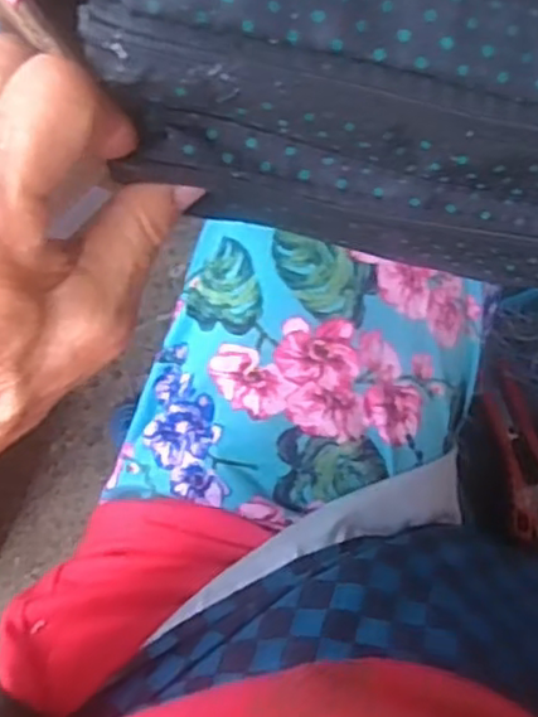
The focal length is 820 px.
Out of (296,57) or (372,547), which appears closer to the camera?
(296,57)

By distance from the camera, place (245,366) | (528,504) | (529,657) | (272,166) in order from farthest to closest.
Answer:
(528,504) → (245,366) → (529,657) → (272,166)

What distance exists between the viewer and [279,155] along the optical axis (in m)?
0.235

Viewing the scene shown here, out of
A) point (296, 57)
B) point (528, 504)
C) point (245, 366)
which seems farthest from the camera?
point (528, 504)

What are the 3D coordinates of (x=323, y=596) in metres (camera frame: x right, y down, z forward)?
(0.021, 0.090, 0.314)

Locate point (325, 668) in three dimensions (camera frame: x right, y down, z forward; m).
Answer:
(0.017, 0.089, 0.241)

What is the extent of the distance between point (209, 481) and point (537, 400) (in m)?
0.306

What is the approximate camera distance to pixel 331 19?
201 millimetres

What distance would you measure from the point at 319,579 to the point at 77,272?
0.522ft

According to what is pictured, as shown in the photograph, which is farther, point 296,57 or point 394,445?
point 394,445

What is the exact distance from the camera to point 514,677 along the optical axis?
29.7cm

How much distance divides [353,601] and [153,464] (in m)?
0.121

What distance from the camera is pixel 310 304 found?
1.109ft

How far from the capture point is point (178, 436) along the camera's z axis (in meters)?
0.375

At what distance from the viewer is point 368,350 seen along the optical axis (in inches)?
13.61

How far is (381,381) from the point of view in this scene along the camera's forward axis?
1.159ft

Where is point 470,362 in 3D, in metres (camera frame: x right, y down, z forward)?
(0.098, 0.002, 0.389)

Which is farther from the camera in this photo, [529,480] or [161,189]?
[529,480]

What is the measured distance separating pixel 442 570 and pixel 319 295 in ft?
0.400

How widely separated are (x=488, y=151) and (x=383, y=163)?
0.031 m

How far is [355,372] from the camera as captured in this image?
13.67 inches

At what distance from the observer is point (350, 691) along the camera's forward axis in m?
0.231
